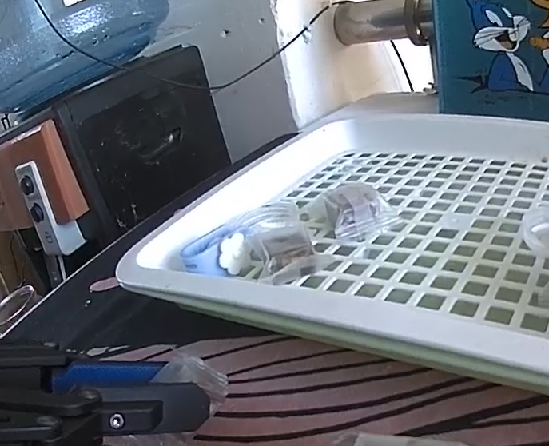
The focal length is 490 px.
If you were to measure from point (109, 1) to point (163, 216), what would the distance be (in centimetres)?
25.5

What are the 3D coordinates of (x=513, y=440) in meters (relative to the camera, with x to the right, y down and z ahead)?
(0.082, 0.074, 0.142)

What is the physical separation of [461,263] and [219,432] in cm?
13.9

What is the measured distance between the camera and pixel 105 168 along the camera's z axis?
48.8 cm

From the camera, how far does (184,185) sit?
58.0 cm

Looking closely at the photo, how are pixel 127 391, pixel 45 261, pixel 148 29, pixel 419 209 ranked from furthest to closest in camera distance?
pixel 45 261
pixel 148 29
pixel 419 209
pixel 127 391

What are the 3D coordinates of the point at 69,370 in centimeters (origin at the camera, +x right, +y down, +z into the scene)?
(-9.0, 5.6, 19.1)

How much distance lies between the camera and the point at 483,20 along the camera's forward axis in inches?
17.54

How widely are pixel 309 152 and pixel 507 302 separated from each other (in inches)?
9.37

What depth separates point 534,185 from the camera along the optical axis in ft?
0.94

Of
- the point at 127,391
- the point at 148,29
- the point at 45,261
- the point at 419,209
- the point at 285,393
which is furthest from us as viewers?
the point at 45,261

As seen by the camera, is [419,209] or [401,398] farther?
[419,209]

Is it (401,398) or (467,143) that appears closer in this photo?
(401,398)

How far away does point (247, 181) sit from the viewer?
1.141 ft

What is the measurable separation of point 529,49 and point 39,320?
1.616 feet

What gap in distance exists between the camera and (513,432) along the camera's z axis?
14.5 centimetres

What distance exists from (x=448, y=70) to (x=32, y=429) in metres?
0.49

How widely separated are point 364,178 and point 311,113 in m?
0.29

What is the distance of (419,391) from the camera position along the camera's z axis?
177 mm

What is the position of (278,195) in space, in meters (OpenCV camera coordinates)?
(0.002, -0.020, 0.364)

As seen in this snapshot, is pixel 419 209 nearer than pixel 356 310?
No

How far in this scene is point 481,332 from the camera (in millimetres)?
143

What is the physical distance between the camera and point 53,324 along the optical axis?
312 millimetres
